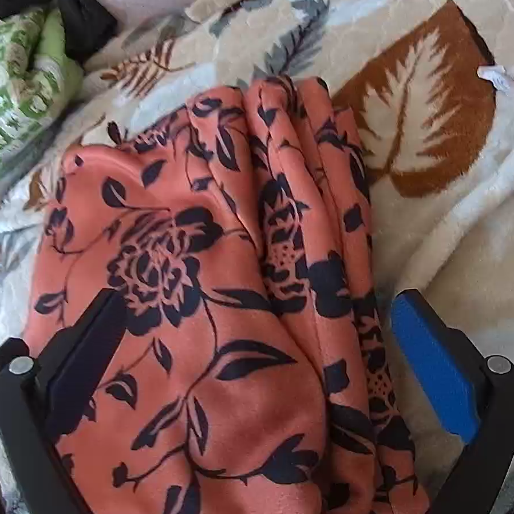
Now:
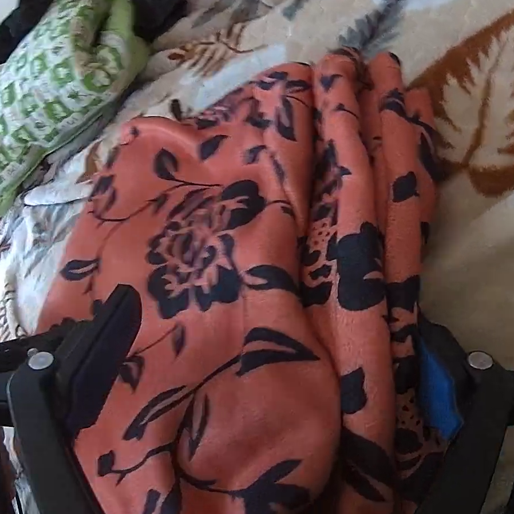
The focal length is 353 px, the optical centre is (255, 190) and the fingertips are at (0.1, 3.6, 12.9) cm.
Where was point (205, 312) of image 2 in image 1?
[178, 327]
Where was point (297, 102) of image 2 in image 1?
[234, 131]
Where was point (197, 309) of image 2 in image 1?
[170, 325]
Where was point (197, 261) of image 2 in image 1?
[162, 282]
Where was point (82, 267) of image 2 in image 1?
[52, 300]
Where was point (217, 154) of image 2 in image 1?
[160, 179]
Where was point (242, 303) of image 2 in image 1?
[207, 314]
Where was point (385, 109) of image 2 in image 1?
[322, 141]
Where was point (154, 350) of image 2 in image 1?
[140, 367]
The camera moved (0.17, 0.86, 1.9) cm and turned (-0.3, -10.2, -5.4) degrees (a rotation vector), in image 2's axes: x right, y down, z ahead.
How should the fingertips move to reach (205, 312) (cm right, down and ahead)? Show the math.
Same point in image 1: (178, 327)
Lens distortion: too large to triangulate
Estimated depth ≈ 12.9 cm
Right of the camera ≈ -1.9 cm
Down from the camera ≈ 4.7 cm
From the fingertips = (right, down, depth) − fingertips = (-1.9, 4.7, 12.9) − (0.1, 3.6, 12.9) = (-2.0, 1.1, 0.0) cm
Would closing now pinch that exact spot? maybe
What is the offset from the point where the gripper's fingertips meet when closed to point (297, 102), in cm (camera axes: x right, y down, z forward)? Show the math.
Same point in image 1: (234, 131)
Lens distortion: too large to triangulate
Estimated depth ≈ 16.4 cm
Right of the camera = (x − centre x) × depth / focal length = (297 − 255) × 16.4 / 353 = 2.0 cm
Down from the camera = (y − centre y) × depth / focal length = (102 − 190) × 16.4 / 353 = -4.1 cm
From the fingertips = (right, down, depth) − fingertips = (2.0, -4.1, 16.4) − (0.1, 3.6, 12.9) = (1.9, -7.7, 3.5) cm
Would closing now pinch that exact spot? no
